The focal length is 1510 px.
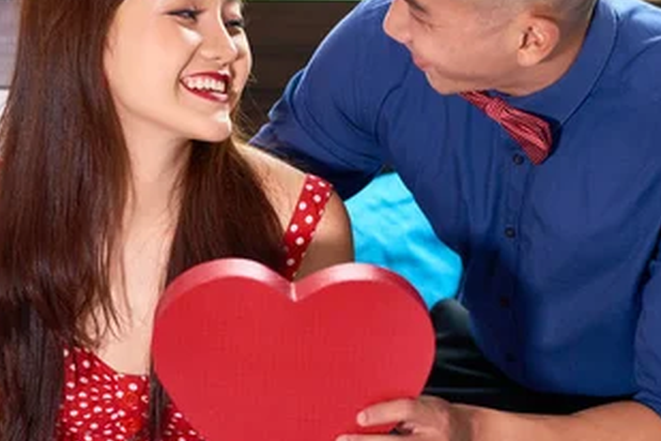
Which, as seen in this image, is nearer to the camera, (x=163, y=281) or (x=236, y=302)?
(x=236, y=302)

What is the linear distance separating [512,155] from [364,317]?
399 mm

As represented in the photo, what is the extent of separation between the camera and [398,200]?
2195 mm

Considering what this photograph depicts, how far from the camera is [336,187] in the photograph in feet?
6.16

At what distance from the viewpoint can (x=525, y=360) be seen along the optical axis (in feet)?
5.83

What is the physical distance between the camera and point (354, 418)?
4.59 ft

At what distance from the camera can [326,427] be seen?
1410 millimetres

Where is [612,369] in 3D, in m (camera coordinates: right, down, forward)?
(0.32, 0.17, 1.74)

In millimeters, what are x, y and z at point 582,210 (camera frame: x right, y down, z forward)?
(267, -10, 1619)

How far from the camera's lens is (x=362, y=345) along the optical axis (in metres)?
1.36

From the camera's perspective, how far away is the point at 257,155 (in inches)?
67.8

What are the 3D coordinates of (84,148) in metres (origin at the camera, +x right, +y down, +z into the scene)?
(-0.26, -0.08, 1.60)

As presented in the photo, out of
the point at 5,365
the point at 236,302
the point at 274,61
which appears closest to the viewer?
the point at 236,302

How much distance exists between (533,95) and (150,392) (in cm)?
52

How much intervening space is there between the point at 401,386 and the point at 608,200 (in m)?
0.36

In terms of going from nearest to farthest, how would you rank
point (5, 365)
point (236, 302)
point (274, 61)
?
point (236, 302) < point (5, 365) < point (274, 61)

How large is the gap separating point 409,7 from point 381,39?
0.73 ft

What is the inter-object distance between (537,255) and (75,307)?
51 centimetres

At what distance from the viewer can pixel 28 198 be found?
1.62 m

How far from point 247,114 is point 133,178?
727 millimetres

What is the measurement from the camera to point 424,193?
5.88 feet
